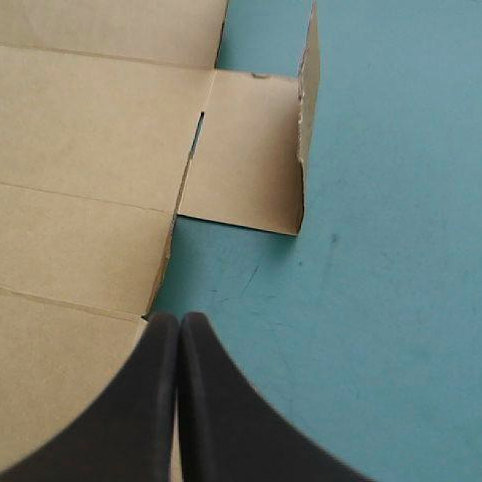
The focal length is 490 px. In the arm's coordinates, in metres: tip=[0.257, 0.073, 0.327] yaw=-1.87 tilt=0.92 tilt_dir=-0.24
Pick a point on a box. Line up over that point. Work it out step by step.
Box: pixel (52, 141)
Where the gripper would land: (200, 459)
Gap right in the image ≈ -0.134 m
Gap up in the image ≈ 0.269 m
Image right, in the arm's axes = (cos(yaw), sin(yaw)) = (cos(-1.87), sin(-1.87)) = (-0.295, -0.956)
Image up, in the arm's axes = (-sin(yaw), cos(yaw)) = (0.956, -0.295)
Move = gap right × image right + gap up × image up = -0.134 × (-0.295, -0.956) + 0.269 × (0.956, -0.295) = (0.297, 0.049) m
New position = tip + move = (0.257, 0.073) + (0.297, 0.049) = (0.554, 0.122) m
Length of the move = √(0.297² + 0.049²) = 0.301 m
Already lined up (within 0.02 m)? 0.301 ≥ 0.02, so no
